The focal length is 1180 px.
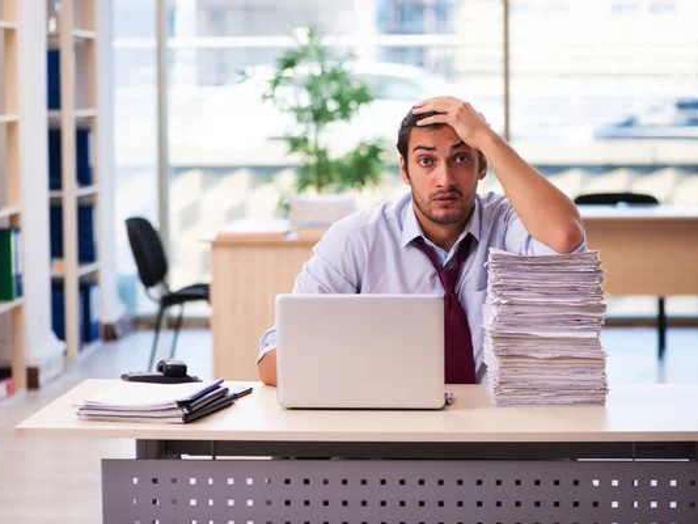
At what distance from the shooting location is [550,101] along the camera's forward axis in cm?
781

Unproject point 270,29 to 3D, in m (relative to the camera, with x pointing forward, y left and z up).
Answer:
(7.80, 0.52, 1.54)

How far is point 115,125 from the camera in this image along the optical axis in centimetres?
771

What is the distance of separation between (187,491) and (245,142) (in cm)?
557

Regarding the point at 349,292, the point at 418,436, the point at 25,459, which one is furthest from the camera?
the point at 25,459

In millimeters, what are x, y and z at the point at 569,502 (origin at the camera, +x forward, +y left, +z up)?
(2502, -467, -510)

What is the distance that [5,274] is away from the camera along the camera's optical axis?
5593 millimetres

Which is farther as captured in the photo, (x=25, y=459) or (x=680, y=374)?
(x=680, y=374)

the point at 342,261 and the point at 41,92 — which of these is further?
the point at 41,92

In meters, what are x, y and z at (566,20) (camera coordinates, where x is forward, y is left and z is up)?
(7.76, -1.43, 1.59)

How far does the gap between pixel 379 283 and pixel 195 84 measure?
16.8ft

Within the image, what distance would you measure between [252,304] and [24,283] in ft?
4.03

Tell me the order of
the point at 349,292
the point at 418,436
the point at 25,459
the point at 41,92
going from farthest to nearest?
1. the point at 41,92
2. the point at 25,459
3. the point at 349,292
4. the point at 418,436

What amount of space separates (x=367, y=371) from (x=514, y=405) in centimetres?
36

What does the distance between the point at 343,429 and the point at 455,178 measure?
80cm

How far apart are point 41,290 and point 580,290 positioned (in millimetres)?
4161

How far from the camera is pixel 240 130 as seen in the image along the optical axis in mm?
7921

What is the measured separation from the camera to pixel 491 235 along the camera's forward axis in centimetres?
302

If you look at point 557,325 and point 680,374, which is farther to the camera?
point 680,374

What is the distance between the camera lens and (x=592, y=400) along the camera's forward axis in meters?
2.57

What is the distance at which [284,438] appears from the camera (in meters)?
2.34

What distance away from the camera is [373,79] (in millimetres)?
7772

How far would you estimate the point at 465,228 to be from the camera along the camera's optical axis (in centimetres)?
302
